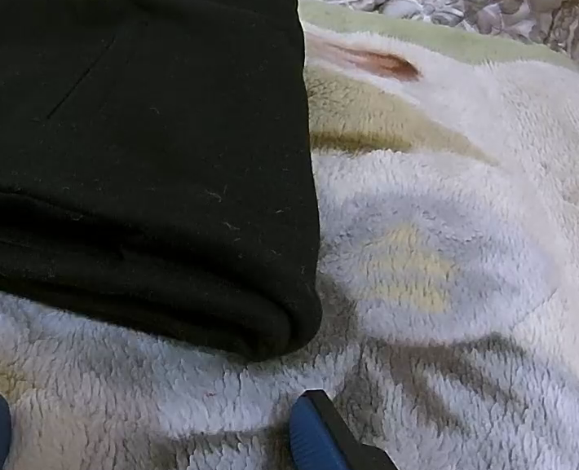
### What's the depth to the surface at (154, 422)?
110 millimeters

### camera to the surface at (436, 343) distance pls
143 millimeters

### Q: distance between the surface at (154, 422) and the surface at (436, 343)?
84 millimeters

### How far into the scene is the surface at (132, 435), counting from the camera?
105 millimeters

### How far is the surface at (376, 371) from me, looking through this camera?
134 millimeters

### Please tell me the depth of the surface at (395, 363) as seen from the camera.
136 millimeters

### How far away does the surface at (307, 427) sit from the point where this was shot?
105 millimeters

